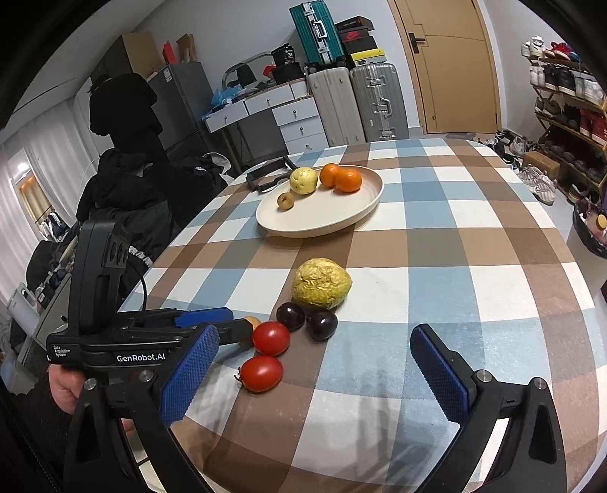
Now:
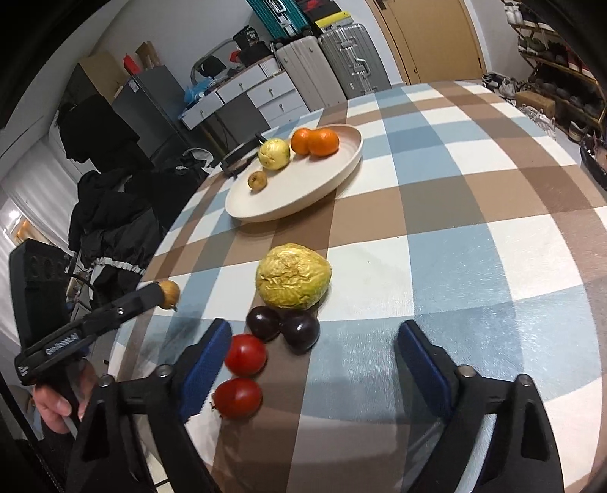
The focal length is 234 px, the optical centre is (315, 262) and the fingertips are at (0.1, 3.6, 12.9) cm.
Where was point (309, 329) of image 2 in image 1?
[330, 323]
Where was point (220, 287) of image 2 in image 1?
[246, 285]
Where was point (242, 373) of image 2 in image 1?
[268, 352]
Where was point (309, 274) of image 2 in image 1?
[338, 282]
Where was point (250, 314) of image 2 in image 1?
[281, 307]
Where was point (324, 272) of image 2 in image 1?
[347, 283]
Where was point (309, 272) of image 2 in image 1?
[338, 280]
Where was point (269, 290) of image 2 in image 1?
[305, 289]
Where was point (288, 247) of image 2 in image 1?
[323, 260]
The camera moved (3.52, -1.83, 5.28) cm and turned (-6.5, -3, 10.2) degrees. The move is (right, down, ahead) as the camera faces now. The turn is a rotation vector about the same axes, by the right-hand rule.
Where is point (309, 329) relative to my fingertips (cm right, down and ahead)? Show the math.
Match in image 1: (330, 323)
Lens distortion: small
With the camera's turn undone = (330, 323) rotated by (6.5, 3, -10.2) degrees = (350, 291)
Disparity in x = 350 - 309 = 41 px
Pixels from centre = 350 - 315 = 35 px
Depth = (focal length * move right - pixels from centre * move ahead) / disparity = (234 * 3.52 - 35 * 5.28) / 41 = (823.68 - 184.8) / 41 = 638.88 / 41 = 15.6 cm
Right of the camera: about -0.3 cm
Down from the camera: about 4.6 cm
From the fingertips = (right, down, depth) - fingertips = (-0.3, 4.6, 15.6) - (0.1, 3.6, 12.9) = (-0.4, 1.0, 2.7) cm
Between the fingers? no
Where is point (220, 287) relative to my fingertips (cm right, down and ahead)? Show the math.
Match in image 1: (246, 285)
Lens distortion: too large to triangulate
Estimated depth: about 24.8 cm
Right of the camera: about -10.6 cm
Down from the camera: about 2.8 cm
From the fingertips = (right, down, depth) - fingertips = (-10.6, 2.8, 24.8) - (0.1, 3.6, 12.9) = (-10.7, -0.8, 11.9) cm
Between the fingers? no
